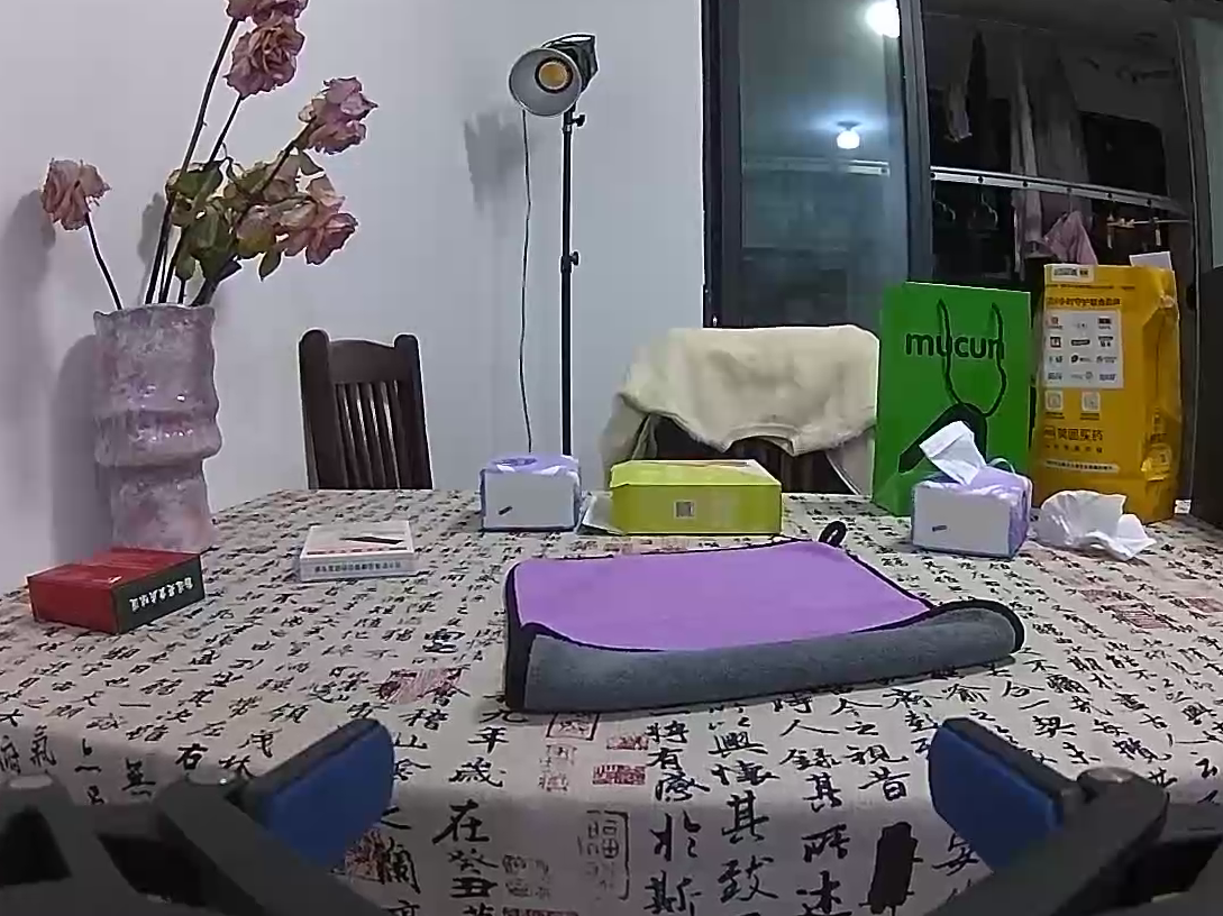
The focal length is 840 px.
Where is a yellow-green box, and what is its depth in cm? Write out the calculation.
Pixel: (697, 493)
Edges: (607, 497), (783, 499)
Apparent size = √((783 − 607)² + (499 − 497)²) = 176 px
Real size ≈ 17.3 cm
Distance from the camera = focal length × real size / apparent size = 840 × 17.3 / 176 = 82.6 cm
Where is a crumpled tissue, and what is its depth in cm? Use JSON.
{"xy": [1096, 521], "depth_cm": 74.0}
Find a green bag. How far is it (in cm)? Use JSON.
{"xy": [956, 384], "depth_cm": 91.3}
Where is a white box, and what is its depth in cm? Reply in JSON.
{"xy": [357, 549], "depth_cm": 66.1}
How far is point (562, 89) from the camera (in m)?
1.877
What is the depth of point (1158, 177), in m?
3.323
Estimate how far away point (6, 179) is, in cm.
52.4
